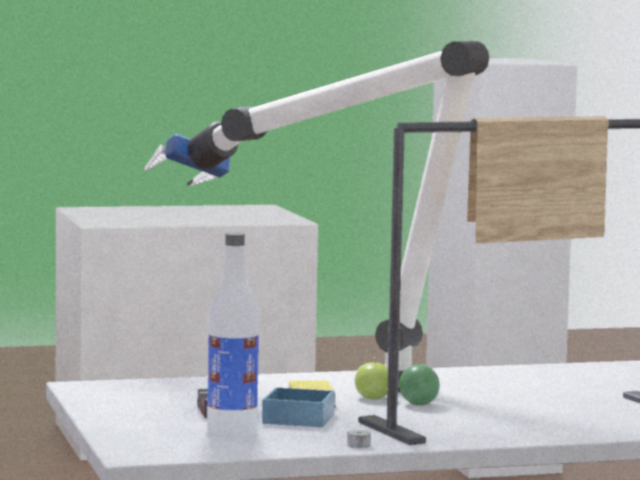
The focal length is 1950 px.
Prompt: depth from camera for the tray
Roughly is fine.
Response: 10 ft

